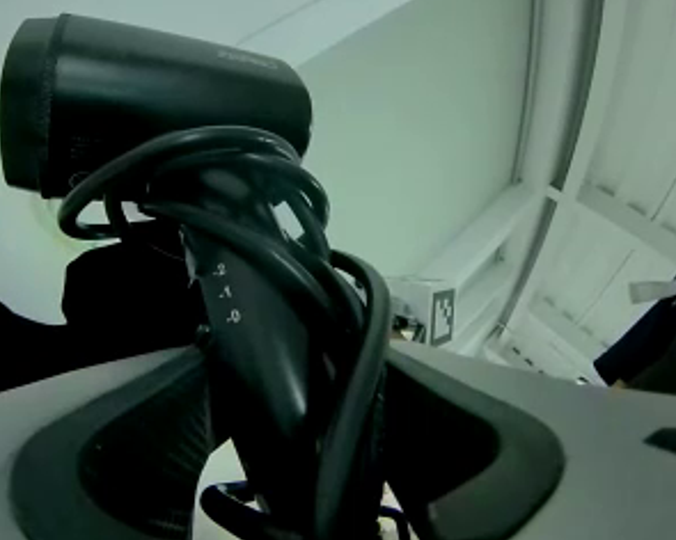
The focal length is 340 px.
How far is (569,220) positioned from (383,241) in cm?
159.1

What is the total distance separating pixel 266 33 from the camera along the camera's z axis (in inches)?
18.32

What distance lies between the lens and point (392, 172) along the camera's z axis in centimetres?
122.7

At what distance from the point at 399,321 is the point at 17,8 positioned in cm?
55.8

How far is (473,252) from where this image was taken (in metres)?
2.034

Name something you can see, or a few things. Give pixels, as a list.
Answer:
- rigid black plastic hair dryer (147, 115)
- limp black fabric bag (10, 337)

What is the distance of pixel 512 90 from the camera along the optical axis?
4.827 ft

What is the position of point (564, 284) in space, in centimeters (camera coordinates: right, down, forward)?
(195.6, 20.5, 288.3)

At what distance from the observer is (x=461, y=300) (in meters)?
2.961

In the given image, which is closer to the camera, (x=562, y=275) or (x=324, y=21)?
(x=324, y=21)

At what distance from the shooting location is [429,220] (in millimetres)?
1682

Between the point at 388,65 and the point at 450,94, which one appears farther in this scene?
the point at 450,94

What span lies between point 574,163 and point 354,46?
1.704 m

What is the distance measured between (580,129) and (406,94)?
1271 millimetres

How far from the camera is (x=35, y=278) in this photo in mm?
483

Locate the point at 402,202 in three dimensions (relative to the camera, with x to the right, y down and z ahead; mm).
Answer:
(265, -267, 1400)

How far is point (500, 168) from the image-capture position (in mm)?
1920

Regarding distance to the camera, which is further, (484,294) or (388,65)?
(484,294)
